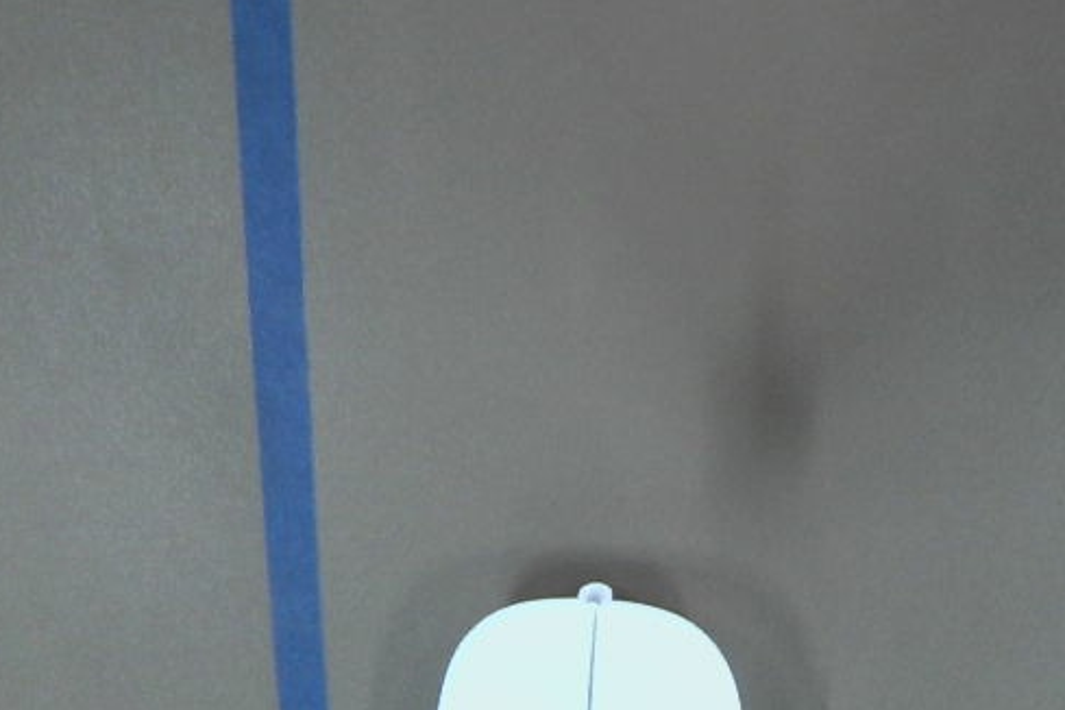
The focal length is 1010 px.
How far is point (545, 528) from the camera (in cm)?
19.2
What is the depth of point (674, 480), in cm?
18.8
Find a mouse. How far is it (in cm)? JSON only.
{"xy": [586, 671], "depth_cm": 18.4}
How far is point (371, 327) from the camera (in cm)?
18.2
